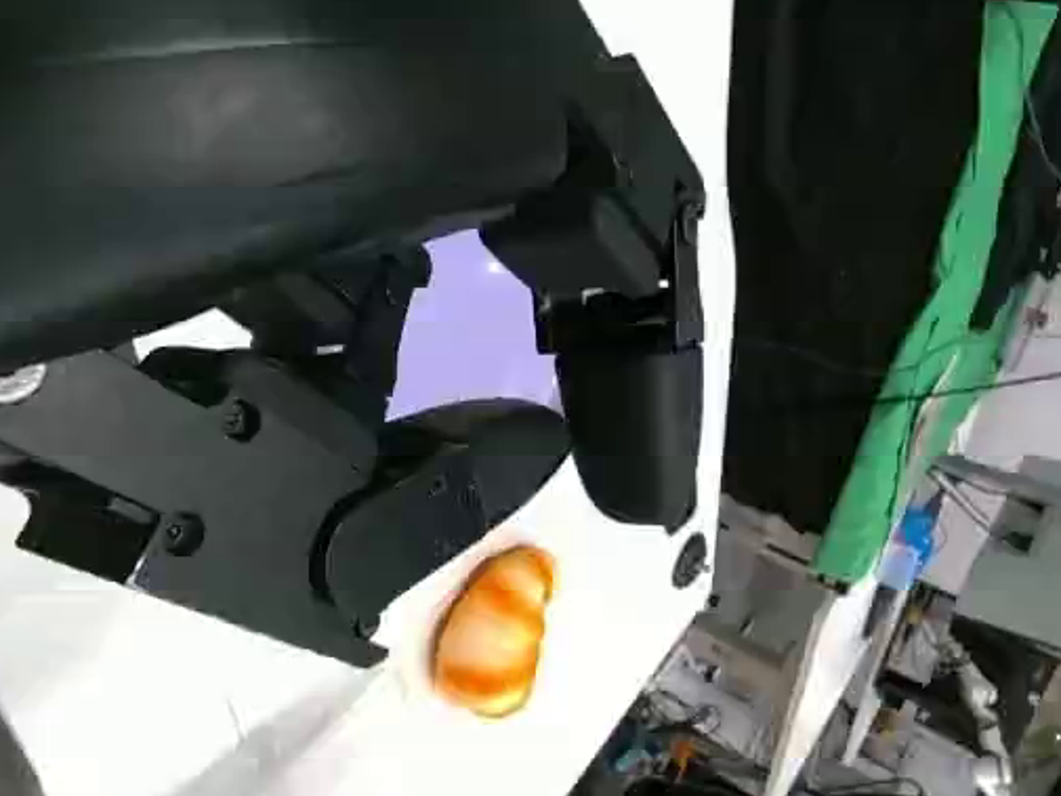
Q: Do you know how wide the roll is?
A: 59 mm
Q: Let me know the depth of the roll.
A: 456 mm
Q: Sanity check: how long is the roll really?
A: 91 mm
